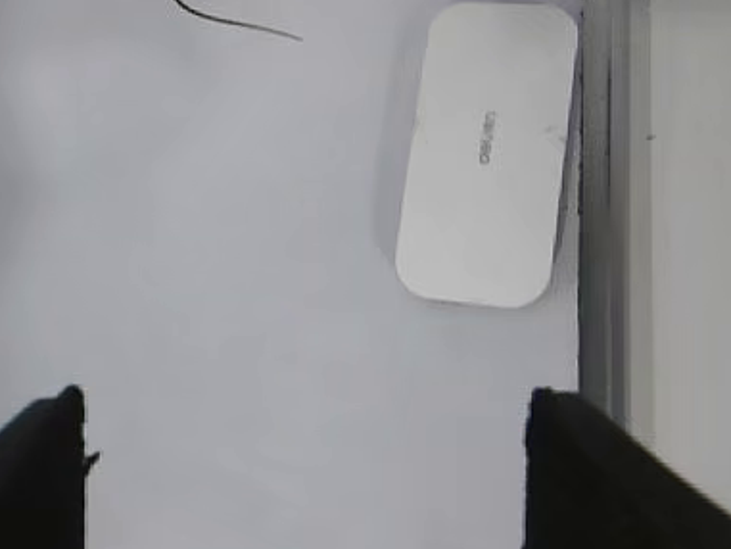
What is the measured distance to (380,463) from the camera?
0.397m

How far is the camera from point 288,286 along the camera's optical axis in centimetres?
42.2

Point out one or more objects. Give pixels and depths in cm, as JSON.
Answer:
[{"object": "blackboard", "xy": [171, 315], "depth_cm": 42.7}]

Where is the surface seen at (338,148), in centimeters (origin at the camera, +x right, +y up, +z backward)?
(-1.2, 5.8, -43.4)

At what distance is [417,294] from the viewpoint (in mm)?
410

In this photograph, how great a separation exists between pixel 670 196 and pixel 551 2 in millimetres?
104

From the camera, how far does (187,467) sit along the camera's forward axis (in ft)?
1.342

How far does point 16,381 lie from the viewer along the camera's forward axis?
0.431m

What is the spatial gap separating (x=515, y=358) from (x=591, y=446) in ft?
0.982

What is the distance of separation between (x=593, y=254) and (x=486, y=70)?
9.0cm

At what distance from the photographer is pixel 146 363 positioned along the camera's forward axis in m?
0.423

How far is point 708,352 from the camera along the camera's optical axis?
1.291 feet

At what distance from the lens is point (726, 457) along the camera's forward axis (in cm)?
38.3

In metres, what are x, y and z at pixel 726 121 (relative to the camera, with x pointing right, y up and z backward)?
(0.154, 0.065, -0.414)
